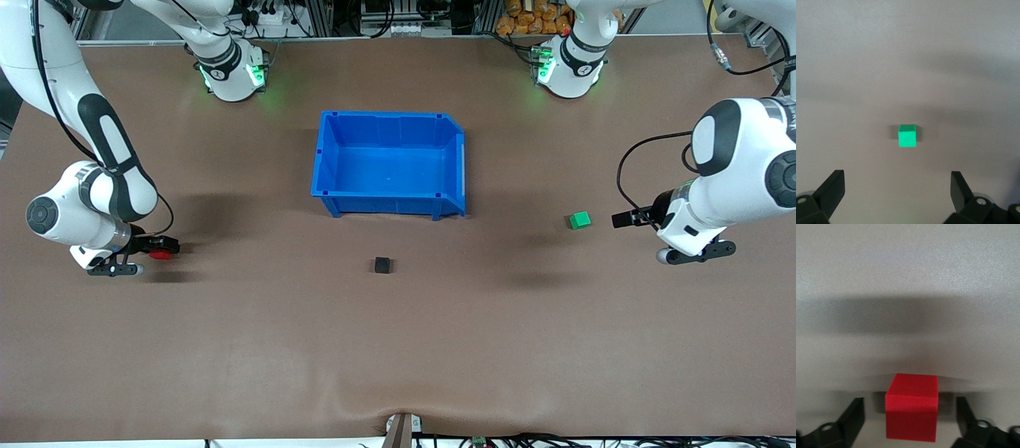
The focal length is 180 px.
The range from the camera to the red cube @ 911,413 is 0.12 metres.
